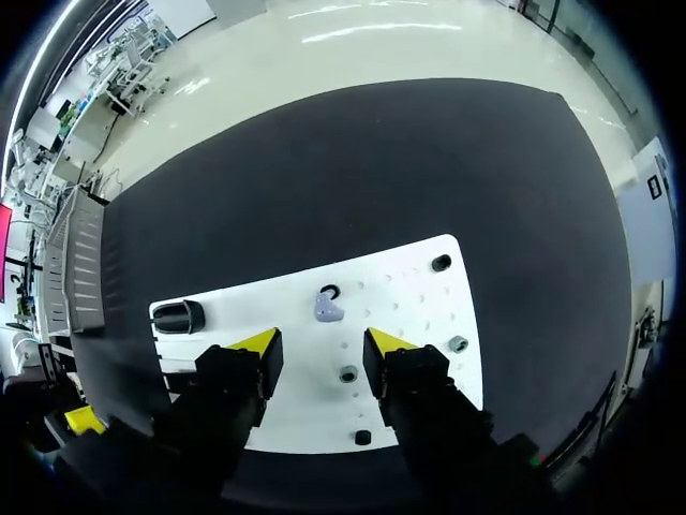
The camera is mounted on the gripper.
Q: Along the viewing direction, how far away is the loose lavender earbud seen at (x=328, y=309)?
(A) 0.13 metres (B) 0.31 metres (C) 0.20 metres
A: A
Q: Verify: pixel (x=408, y=358) has smaller depth from the camera than pixel (x=358, y=77).
(A) Yes (B) No
A: A
Q: Now find how far pixel (x=342, y=425) is from the loose lavender earbud seen at (x=328, y=309).
(A) 0.03 metres (B) 0.20 metres (C) 0.05 metres (D) 0.10 metres
A: D
Q: Find the depth of pixel (x=428, y=330).
(A) 0.14 metres (B) 0.22 metres
A: A
Q: Pixel (x=207, y=115) to pixel (x=352, y=176), how far?
(A) 0.06 metres (B) 0.12 metres (C) 0.23 metres (D) 0.03 metres
A: C
Q: Need the closer of pixel (x=352, y=176) and pixel (x=207, y=115) to the camera.
(A) pixel (x=352, y=176) (B) pixel (x=207, y=115)
A: A
Q: ok so pixel (x=265, y=107) and pixel (x=342, y=425), which one is further away from the camera in this shot
(A) pixel (x=342, y=425) (B) pixel (x=265, y=107)
A: B
Q: If I drew a straight line from pixel (x=408, y=358) to pixel (x=358, y=77), how long would it be?
(A) 0.57 metres (B) 2.43 metres (C) 0.27 metres (D) 1.17 metres
A: C
